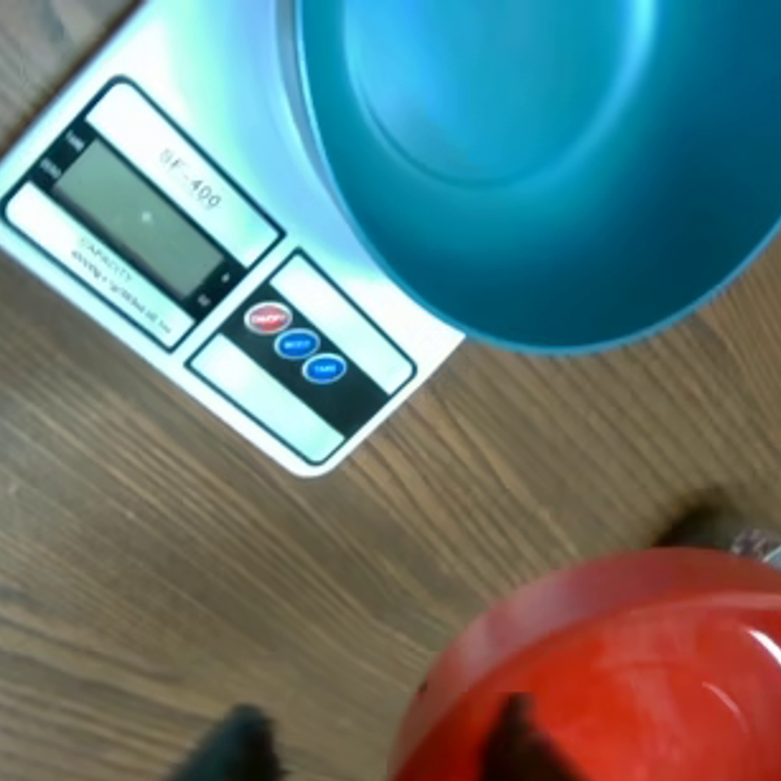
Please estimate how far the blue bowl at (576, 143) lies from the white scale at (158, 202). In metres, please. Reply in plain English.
distance from the blue bowl at (576, 143) to the white scale at (158, 202) is roughly 0.14 m
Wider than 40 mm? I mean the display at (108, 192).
No.
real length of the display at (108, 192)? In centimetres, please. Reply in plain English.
The longest measurement of the display at (108, 192) is around 5 cm.
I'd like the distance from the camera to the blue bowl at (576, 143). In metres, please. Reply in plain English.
The distance between the lens and the blue bowl at (576, 143) is 0.28 m.
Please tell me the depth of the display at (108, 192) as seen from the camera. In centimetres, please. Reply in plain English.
The distance between the lens and the display at (108, 192) is 24 cm.
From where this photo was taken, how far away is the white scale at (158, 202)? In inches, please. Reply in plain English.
The white scale at (158, 202) sits 10 in from the camera.
